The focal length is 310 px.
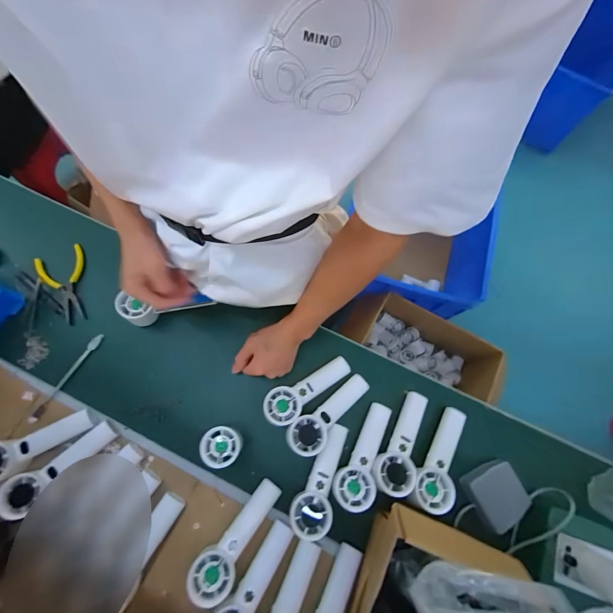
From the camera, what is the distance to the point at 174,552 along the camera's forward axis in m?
0.45

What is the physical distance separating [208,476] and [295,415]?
6.81 inches

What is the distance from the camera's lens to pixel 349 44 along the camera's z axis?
155 millimetres

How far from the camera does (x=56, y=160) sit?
111.7 centimetres

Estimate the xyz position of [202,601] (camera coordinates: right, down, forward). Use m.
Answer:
(-0.133, 0.376, 0.397)

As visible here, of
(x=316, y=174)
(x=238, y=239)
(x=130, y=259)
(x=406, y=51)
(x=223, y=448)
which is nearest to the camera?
(x=406, y=51)

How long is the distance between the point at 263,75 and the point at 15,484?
0.61m

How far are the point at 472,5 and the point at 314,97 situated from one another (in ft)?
0.29

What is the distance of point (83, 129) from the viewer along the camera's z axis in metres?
0.24

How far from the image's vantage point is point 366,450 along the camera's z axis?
1.593 feet

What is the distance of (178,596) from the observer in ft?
1.45

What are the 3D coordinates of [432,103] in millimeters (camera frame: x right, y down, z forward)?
(70, -112, 172)

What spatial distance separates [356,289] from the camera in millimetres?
406

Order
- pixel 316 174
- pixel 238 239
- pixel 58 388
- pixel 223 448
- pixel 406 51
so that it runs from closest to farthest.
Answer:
pixel 406 51
pixel 316 174
pixel 238 239
pixel 223 448
pixel 58 388

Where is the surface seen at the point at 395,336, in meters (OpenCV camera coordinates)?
(0.336, 0.115, 1.184)

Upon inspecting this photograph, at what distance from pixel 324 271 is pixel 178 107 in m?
0.26

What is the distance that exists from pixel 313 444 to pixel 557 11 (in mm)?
485

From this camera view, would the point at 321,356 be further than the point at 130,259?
Yes

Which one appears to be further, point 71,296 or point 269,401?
point 71,296

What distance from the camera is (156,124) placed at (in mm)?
241

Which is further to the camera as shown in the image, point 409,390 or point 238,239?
point 409,390

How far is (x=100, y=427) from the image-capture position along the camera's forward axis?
503 mm

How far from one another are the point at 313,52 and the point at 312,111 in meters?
0.04
